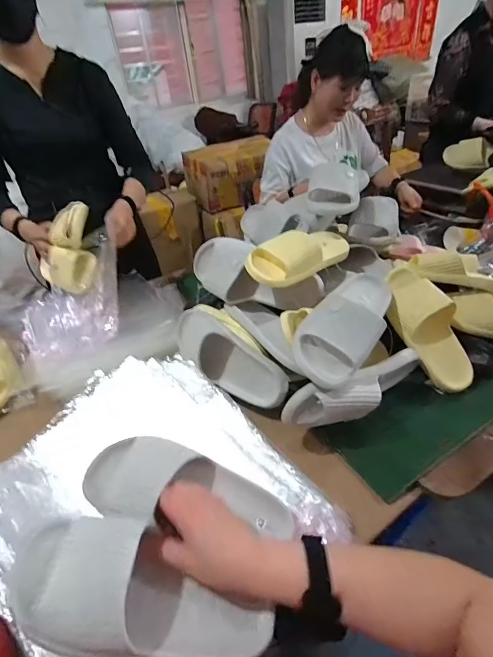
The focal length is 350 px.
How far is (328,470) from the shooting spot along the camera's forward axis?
0.560 meters

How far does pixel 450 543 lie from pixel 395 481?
2.541 ft

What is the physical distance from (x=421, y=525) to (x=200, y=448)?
1001 mm

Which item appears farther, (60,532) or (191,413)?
(191,413)

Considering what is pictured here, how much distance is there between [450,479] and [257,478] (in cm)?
29.7

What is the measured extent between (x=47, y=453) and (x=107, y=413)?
102 millimetres

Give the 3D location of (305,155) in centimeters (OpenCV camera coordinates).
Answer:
(24.7, -72.4, 148.4)

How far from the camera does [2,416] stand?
2.383 ft

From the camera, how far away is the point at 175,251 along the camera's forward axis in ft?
8.666

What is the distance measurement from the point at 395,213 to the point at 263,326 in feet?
1.526

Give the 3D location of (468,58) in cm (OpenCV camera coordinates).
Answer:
(104.4, -126.7, 166.4)

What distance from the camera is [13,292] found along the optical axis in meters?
2.195

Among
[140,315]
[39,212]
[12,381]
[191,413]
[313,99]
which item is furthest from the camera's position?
[313,99]

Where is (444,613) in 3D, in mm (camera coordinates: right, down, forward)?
(178, 257, 319)

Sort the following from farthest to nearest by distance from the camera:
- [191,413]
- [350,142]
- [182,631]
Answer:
[350,142]
[191,413]
[182,631]

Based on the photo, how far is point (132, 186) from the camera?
102.0cm

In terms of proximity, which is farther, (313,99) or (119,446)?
(313,99)

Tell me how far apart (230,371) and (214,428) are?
139 mm

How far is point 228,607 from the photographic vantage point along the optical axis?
36.6 cm

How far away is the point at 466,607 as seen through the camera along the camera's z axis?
319mm

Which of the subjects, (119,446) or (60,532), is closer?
(60,532)

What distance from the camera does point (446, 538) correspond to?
3.813ft

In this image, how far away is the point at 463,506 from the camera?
118.7 centimetres
